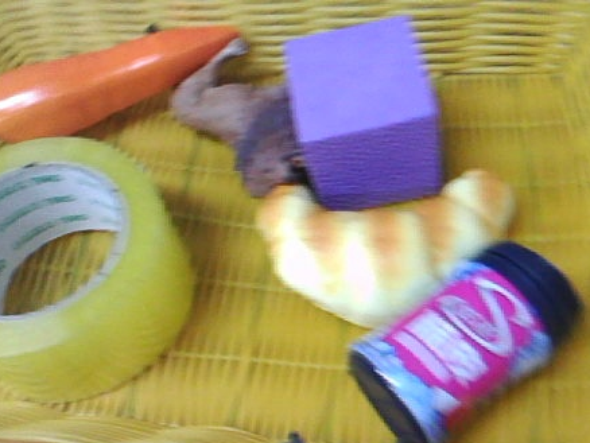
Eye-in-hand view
Q: Not the length, the width: how wide is the pink-labelled can?
A: 9 cm
B: 2 cm
C: 4 cm
D: 1 cm
A: C
Q: So how long's the pink-labelled can?
A: 8 cm
B: 4 cm
A: A
Q: I'm trying to figure out if the purple block or the pink-labelled can is closer to the camera. Which?
A: the purple block
B: the pink-labelled can
A: B
Q: Say how far the pink-labelled can @ column 496, row 319 is from the purple block @ column 365, row 108.
A: 11 cm
B: 22 cm
C: 16 cm
A: A
